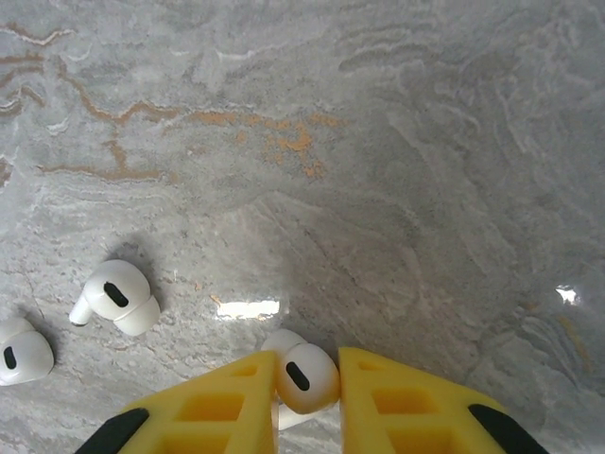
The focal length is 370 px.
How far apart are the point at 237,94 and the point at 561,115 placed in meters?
0.065

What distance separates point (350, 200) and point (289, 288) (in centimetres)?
2.8

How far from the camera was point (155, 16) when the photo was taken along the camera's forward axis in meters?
0.085

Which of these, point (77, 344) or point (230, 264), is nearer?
point (230, 264)

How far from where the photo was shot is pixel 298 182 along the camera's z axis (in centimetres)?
8.5

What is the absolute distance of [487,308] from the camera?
0.080 m

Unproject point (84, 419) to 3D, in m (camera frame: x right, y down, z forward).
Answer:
(-0.082, 0.072, 0.136)

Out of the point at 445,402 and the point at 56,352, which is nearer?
the point at 445,402

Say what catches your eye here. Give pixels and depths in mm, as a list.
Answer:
- table (248, 308): 100 mm
- white earbud (307, 381): 83 mm

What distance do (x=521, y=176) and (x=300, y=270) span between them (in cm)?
5.2

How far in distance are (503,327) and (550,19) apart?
2.39 inches

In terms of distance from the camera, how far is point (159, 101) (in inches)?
3.56

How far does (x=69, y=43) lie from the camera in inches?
3.68

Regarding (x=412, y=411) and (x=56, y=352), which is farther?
(x=56, y=352)

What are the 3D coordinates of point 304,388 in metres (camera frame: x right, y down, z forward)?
(0.000, 0.036, 0.083)

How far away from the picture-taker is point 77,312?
10.9cm

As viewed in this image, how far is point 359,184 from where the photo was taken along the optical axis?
8.1 centimetres

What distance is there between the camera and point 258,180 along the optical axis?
0.290 ft
